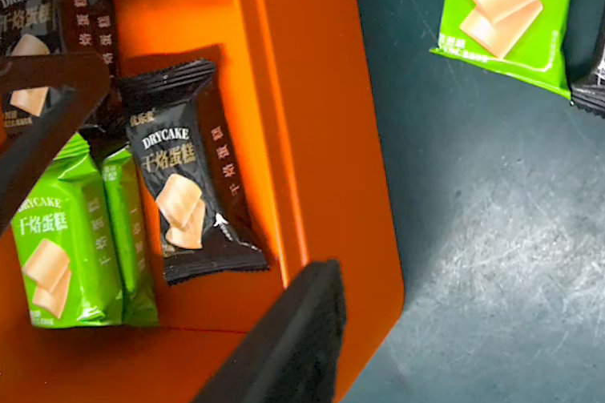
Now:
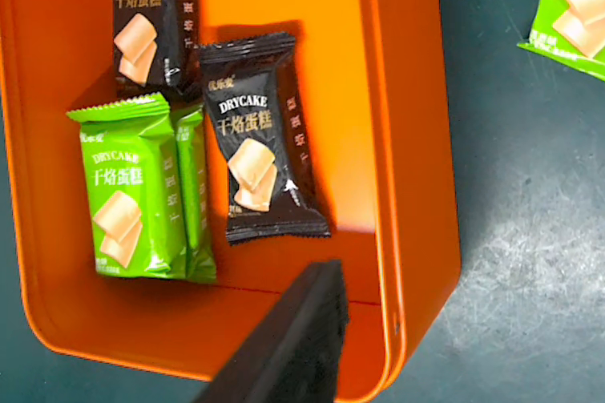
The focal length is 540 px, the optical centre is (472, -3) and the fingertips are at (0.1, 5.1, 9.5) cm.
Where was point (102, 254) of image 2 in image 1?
[35, 306]
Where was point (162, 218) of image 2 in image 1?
[91, 263]
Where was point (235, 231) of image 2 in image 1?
[172, 271]
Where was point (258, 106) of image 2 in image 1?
[181, 139]
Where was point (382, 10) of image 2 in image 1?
[268, 28]
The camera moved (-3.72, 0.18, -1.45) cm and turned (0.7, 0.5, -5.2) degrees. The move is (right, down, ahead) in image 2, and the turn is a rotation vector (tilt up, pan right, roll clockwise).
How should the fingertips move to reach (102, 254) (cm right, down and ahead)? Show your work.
In image 1: (35, 306)
Lens distortion: small
Without the rotation = (35, 306) rotated by (-0.7, -0.5, 5.2) degrees = (-3, 275)
Parallax in x = -3 - 102 = -105 px
Pixels from centre = -3 - 472 = -475 px
Depth = (focal length * move right - pixels from centre * move ahead) / parallax = (540 * (-3.72) - (-475) * (-1.45)) / (-105) = (-2008.8 - 688.75) / (-105) = -2697.55 / (-105) = 25.7 cm
Right of the camera: about -17.7 cm
Down from the camera: about 11.5 cm
Offset = (right, down, depth) - fingertips = (-17.7, 11.5, 25.7) - (0.1, 5.1, 9.5) = (-17.8, 6.4, 16.2) cm
If I closed now, would that point be between the fingertips? no
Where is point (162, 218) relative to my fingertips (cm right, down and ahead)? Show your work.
In image 1: (91, 263)
Lens distortion: small
Without the rotation = (91, 263) rotated by (-0.7, -0.5, 5.2) degrees = (58, 237)
Parallax in x = 58 - 162 = -104 px
Pixels from centre = 58 - 472 = -414 px
Depth = (focal length * move right - pixels from centre * move ahead) / parallax = (540 * (-3.72) - (-414) * (-1.45)) / (-104) = (-2008.8 - 600.3) / (-104) = -2609.1 / (-104) = 25.1 cm
Right of the camera: about -14.5 cm
Down from the camera: about 9.6 cm
Offset = (right, down, depth) - fingertips = (-14.5, 9.6, 25.1) - (0.1, 5.1, 9.5) = (-14.6, 4.5, 15.6) cm
If I closed now, would that point be between the fingertips? no
